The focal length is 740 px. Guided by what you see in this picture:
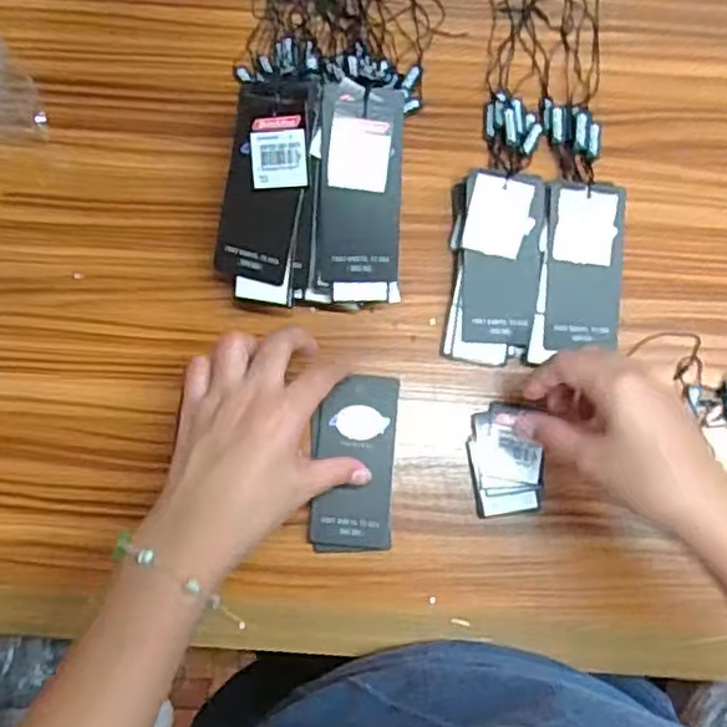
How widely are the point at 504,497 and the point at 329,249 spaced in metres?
0.193

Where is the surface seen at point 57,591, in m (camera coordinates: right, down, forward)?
(-0.186, 0.139, 0.447)

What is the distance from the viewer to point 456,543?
476mm

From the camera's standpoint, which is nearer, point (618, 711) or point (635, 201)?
point (618, 711)

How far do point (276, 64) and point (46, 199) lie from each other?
0.184 metres

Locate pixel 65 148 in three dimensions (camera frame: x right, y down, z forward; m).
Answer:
(-0.201, -0.145, 0.496)

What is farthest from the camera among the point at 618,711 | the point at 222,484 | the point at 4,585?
the point at 4,585

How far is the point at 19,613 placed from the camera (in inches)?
17.28

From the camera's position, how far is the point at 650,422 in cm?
37.7

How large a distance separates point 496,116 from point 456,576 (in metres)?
0.315

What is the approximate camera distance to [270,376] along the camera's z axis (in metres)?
0.405

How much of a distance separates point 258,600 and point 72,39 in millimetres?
426

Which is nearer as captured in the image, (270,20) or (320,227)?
(320,227)

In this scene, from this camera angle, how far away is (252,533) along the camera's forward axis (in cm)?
37.1

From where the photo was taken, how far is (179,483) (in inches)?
14.64

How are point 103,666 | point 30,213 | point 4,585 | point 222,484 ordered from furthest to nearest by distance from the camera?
point 30,213
point 4,585
point 222,484
point 103,666

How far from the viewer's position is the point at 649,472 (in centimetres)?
37.0

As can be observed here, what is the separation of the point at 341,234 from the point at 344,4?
7.58 inches

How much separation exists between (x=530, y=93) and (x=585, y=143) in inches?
2.12

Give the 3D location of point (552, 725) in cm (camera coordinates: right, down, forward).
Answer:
(6.5, 12.4, 25.2)

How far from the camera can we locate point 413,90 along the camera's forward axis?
519 mm

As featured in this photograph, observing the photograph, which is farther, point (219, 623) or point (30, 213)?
point (30, 213)

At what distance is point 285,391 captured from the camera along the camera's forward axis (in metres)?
0.403
